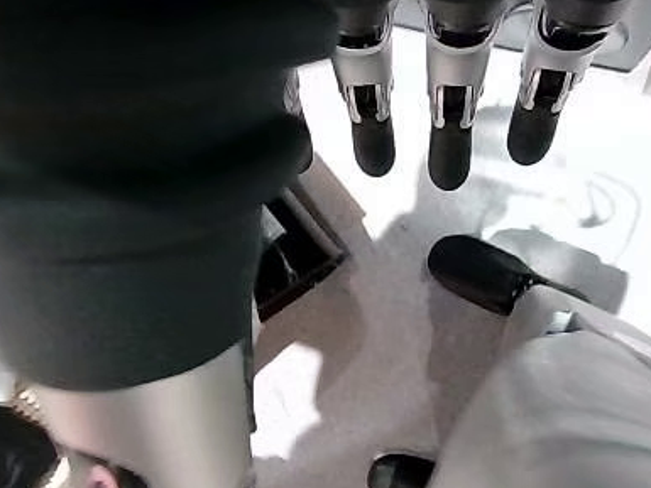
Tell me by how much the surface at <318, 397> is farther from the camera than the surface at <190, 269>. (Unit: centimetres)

59

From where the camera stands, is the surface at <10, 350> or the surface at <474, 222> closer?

surface at <10, 350>

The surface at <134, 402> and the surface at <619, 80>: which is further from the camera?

surface at <619, 80>

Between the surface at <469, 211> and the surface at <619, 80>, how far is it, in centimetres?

22

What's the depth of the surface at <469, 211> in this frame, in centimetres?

62

